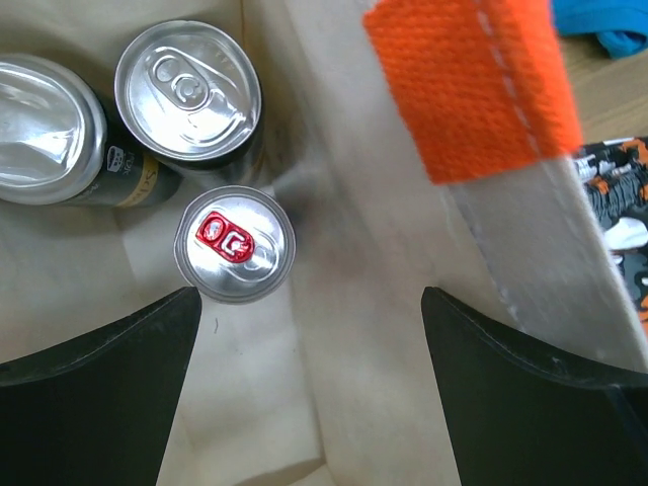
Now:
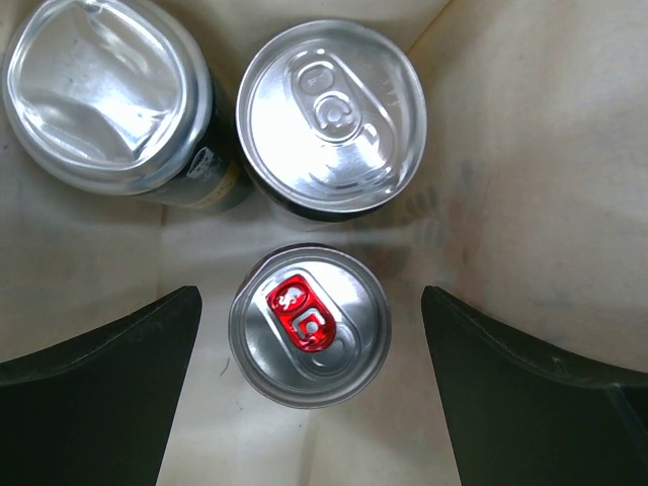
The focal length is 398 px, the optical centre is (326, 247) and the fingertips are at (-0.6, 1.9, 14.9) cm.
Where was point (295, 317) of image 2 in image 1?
[222, 242]
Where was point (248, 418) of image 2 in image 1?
[249, 359]
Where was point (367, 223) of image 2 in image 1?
[281, 169]
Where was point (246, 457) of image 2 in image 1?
[260, 389]
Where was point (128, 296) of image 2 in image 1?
[112, 291]
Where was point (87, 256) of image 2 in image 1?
[65, 265]
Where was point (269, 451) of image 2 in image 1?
[276, 378]
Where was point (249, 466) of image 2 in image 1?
[265, 396]
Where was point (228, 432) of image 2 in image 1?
[238, 375]
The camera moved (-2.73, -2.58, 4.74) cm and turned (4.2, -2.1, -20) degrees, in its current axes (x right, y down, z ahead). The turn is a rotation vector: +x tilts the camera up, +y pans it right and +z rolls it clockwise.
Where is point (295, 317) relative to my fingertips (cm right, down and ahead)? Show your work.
Same point in image 1: (222, 242)
Lens distortion: small
With the camera's turn undone = (222, 242) rotated by (-4.2, 2.1, 20) degrees = (240, 238)
Disparity in y = 238 - 317 = -79 px
Pixels from centre = 238 - 247 = -9 px
Depth = (focal length * move down - pixels from centre * move ahead) / disparity = (398 * (-2.58) - (-9) * 4.74) / (-79) = (-1026.84 - (-42.66)) / (-79) = -984.18 / (-79) = 12.5 cm
Right of the camera = (x - centre x) * depth / focal length = (295 - 326) * 12.5 / 398 = -1.0 cm
Down from the camera = (y - centre y) * depth / focal length = (317 - 247) * 12.5 / 398 = 2.2 cm
Offset = (right, down, depth) - fingertips = (-1.0, 2.2, 12.5) - (-0.6, 1.9, 14.9) = (-0.4, 0.3, -2.4) cm
Between the fingers? maybe
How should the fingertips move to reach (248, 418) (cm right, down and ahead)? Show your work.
Same point in image 1: (249, 359)
Lens distortion: small
With the camera's turn undone = (249, 359) rotated by (-4.2, 2.1, 20) degrees = (223, 358)
Disparity in y = 358 - 418 = -60 px
Pixels from centre = 358 - 247 = 111 px
Depth = (focal length * move down - pixels from centre * move ahead) / disparity = (398 * (-2.58) - 111 * 4.74) / (-60) = (-1026.84 - 526.14) / (-60) = -1552.98 / (-60) = 25.9 cm
Right of the camera ~ -5.2 cm
Down from the camera ~ 11.3 cm
Offset = (right, down, depth) - fingertips = (-5.2, 11.3, 25.9) - (-0.6, 1.9, 14.9) = (-4.6, 9.4, 11.0) cm
Between the fingers? no
